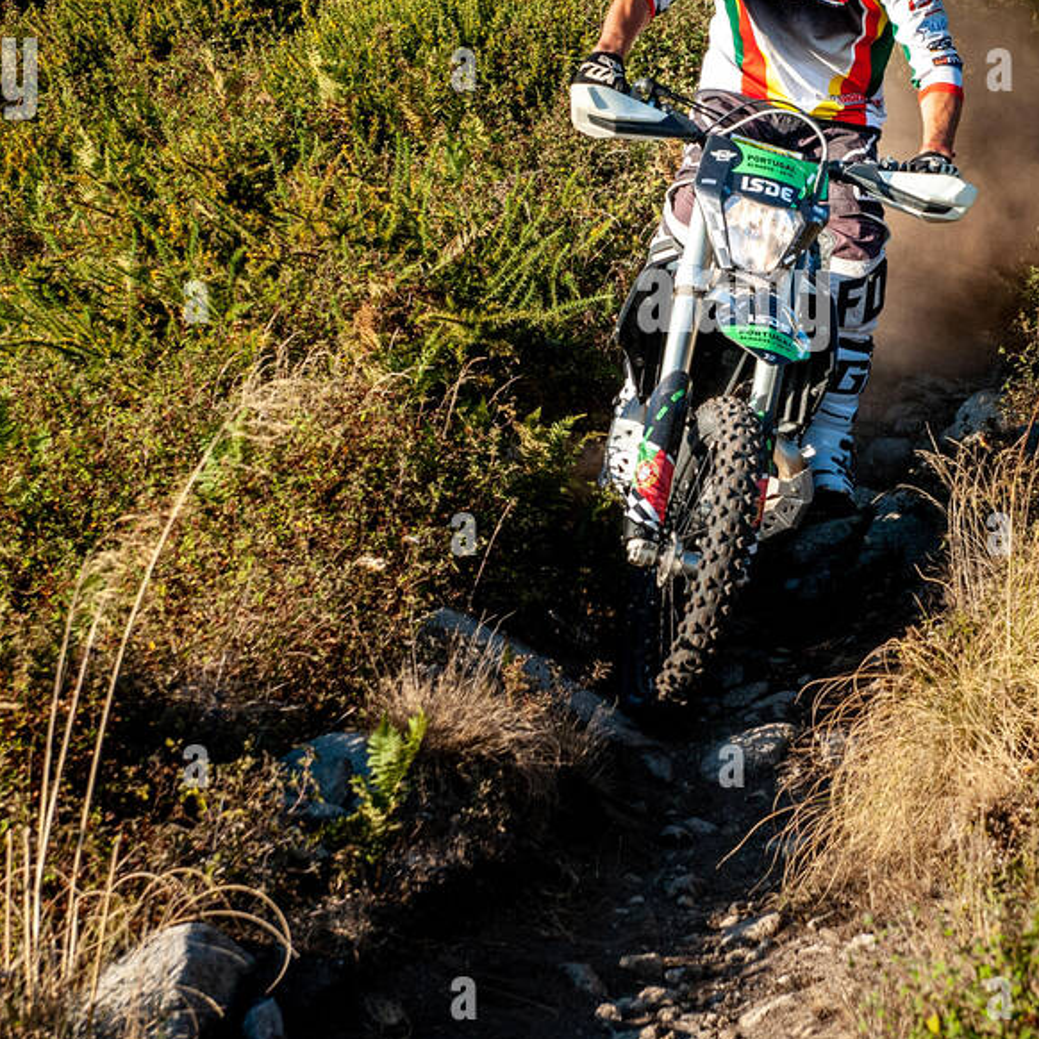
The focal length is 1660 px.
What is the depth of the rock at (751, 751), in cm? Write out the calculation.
Endpoints: (714, 778), (795, 729)
Real size ≈ 29.1 cm
Apparent size = sqrt((795 - 714)^2 + (778 - 729)^2) = 95 px
Depth = focal length * real size / apparent size = 1660 * 29.1 / 95 = 508.5 cm
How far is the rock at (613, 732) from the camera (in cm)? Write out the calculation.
Endpoints: (567, 695), (671, 774)
Real size ≈ 39.3 cm
Apparent size = sqrt((671 - 567)^2 + (774 - 695)^2) = 131 px
Depth = focal length * real size / apparent size = 1660 * 39.3 / 131 = 498.0 cm
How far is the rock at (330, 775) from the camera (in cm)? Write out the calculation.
Endpoints: (325, 734), (325, 819)
Real size ≈ 20.9 cm
Apparent size = 819 - 734 = 85 px
Depth = focal length * real size / apparent size = 1660 * 20.9 / 85 = 408.2 cm
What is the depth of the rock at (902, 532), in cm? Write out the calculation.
Endpoints: (866, 528), (943, 528)
Real size ≈ 30.3 cm
Apparent size = 943 - 866 = 77 px
Depth = focal length * real size / apparent size = 1660 * 30.3 / 77 = 653.2 cm
